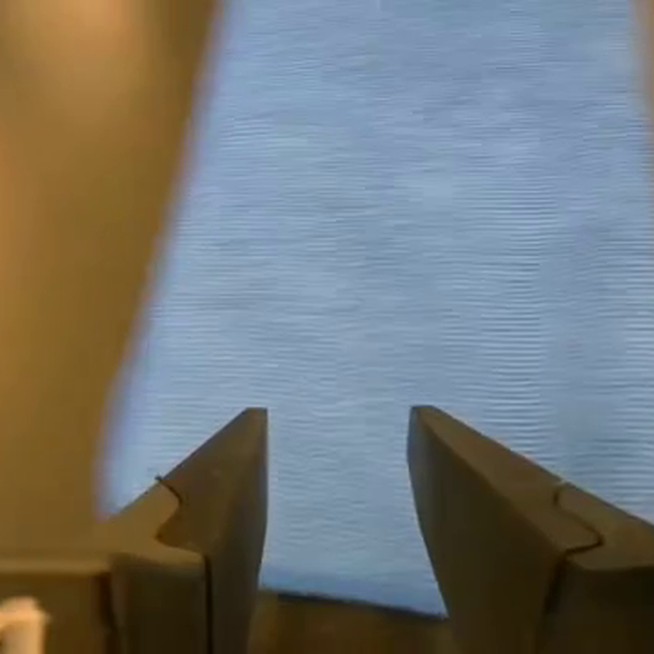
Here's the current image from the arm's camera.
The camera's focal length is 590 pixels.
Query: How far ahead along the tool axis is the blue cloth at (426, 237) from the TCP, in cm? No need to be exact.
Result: 8 centimetres
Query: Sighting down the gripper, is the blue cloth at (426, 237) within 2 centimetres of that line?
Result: no
